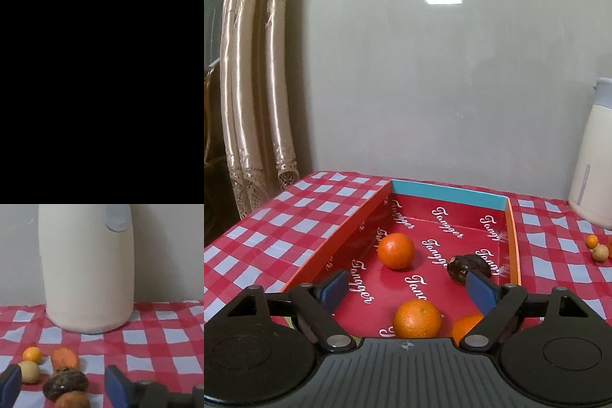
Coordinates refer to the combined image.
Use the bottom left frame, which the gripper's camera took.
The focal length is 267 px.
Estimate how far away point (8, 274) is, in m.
0.494
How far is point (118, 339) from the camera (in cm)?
33.5
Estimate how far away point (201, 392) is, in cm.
8.0
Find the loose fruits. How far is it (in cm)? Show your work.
Pixel: (67, 386)
Endpoints: (42, 391), (86, 377)
Span in pixels = sqrt((86 - 42)^2 + (391 - 377)^2) = 46 px
Real span: about 4.1 cm
Distance = focal length * real span / span in pixels = 267 * 4.1 / 46 = 23.8 cm
